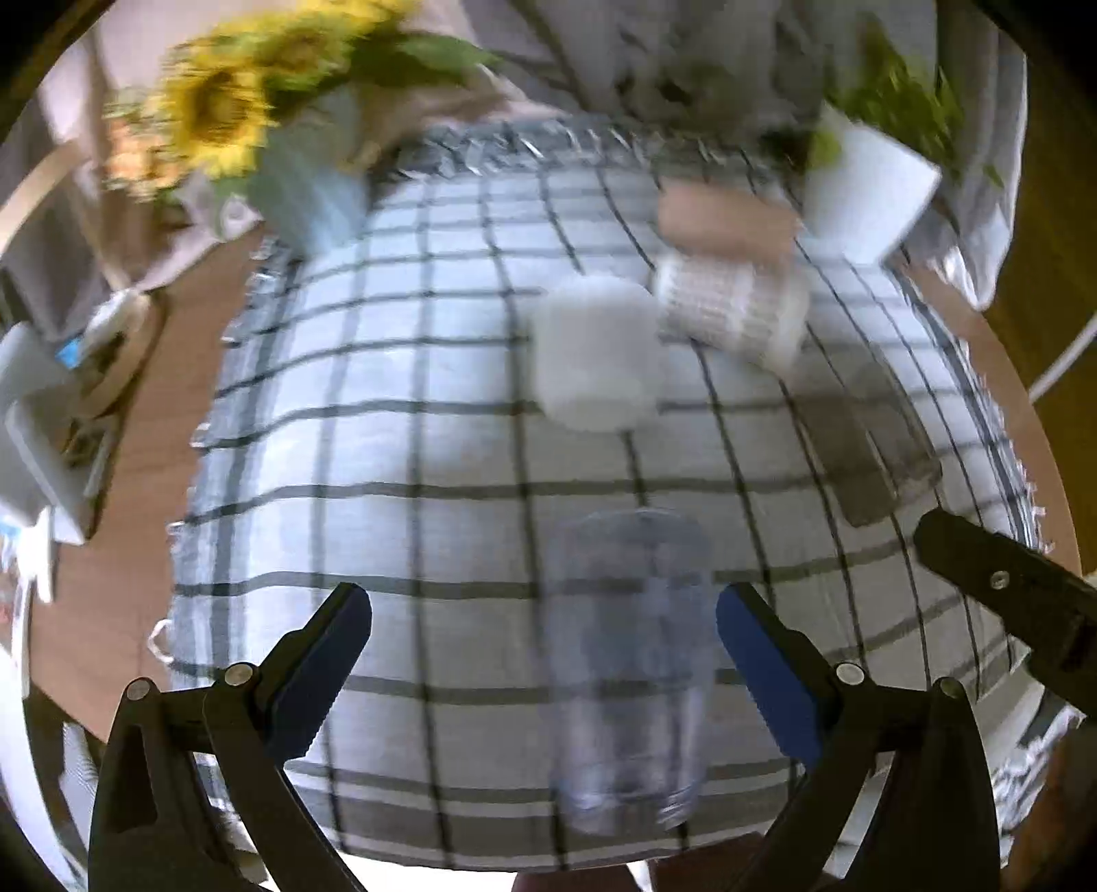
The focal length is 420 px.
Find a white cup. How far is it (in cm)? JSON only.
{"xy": [596, 326], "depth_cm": 19.0}
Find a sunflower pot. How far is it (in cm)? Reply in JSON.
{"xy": [302, 187], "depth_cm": 25.1}
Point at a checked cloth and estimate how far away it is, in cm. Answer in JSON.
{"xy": [375, 444], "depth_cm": 23.3}
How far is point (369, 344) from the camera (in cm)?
26.7
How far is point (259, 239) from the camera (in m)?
0.373
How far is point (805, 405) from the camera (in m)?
0.237
